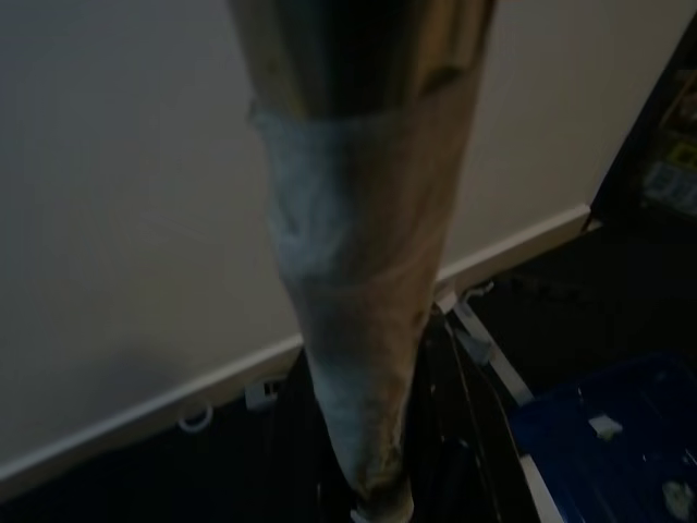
camera-nearest of the spot at pixel 485,473 and the spot at pixel 602,147 ... The spot at pixel 485,473.
direct distance the spot at pixel 492,426–the spot at pixel 602,147 ... 95 cm.
the spot at pixel 452,428 depth estimate ... 7 cm.
